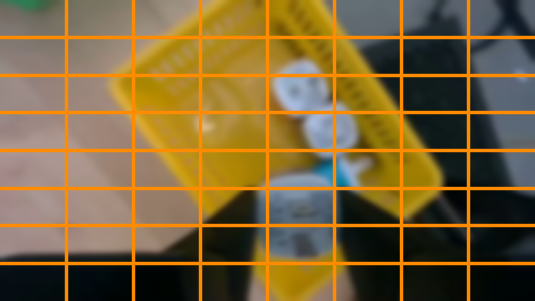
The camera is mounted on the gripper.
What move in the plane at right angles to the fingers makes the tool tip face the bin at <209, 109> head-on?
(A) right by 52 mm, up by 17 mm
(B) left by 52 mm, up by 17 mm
B
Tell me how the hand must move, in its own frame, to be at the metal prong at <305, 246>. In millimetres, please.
Right by 2 mm, down by 9 mm, back by 18 mm.
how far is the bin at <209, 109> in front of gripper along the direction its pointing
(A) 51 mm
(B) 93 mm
B
